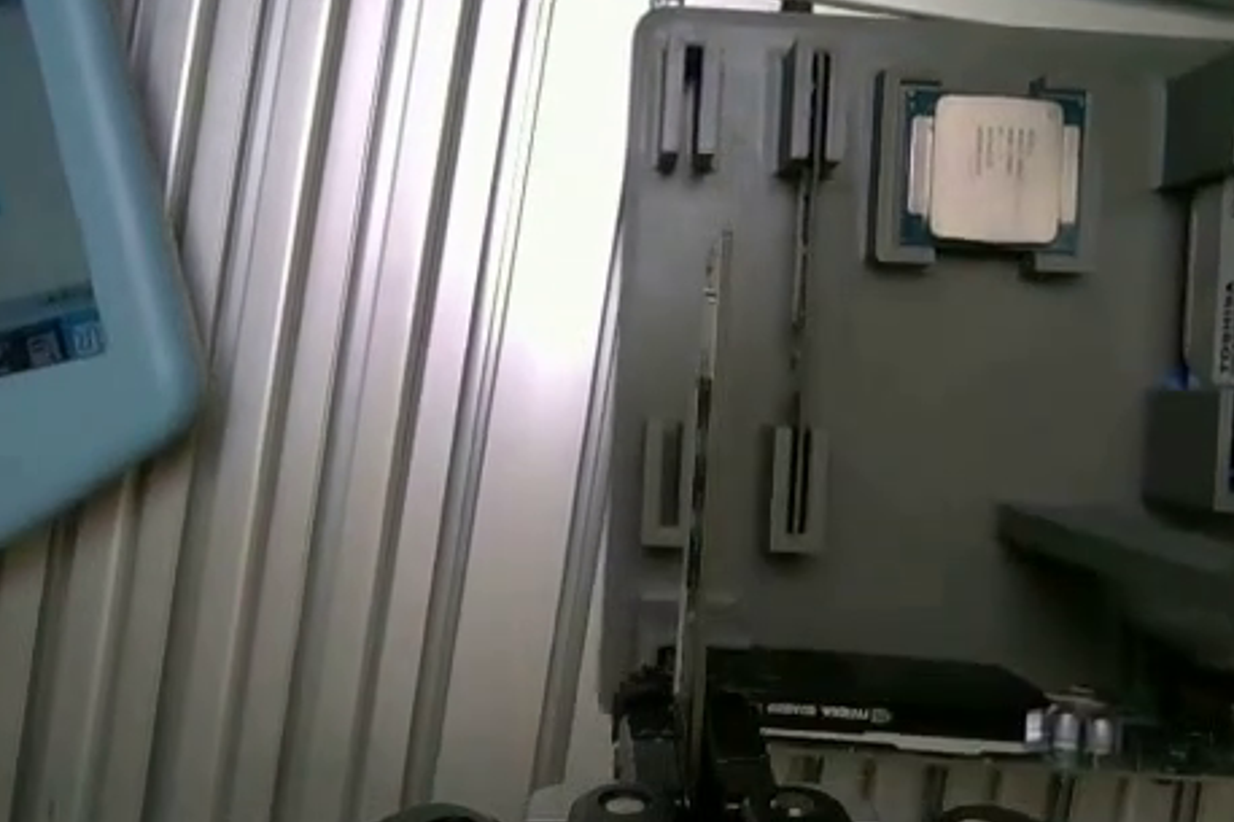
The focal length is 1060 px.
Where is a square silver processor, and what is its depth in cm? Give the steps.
Pixel: (990, 160)
Opposite edges: (911, 165), (1075, 174)
Size in the image = sqrt((1075 - 911)^2 + (174 - 165)^2) = 164 px
True size: about 4.8 cm
Distance from the camera = focal length * true size / size in the image = 1060 * 4.8 / 164 = 31.0 cm
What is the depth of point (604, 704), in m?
0.323
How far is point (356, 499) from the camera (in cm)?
32.6
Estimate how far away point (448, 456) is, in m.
0.326
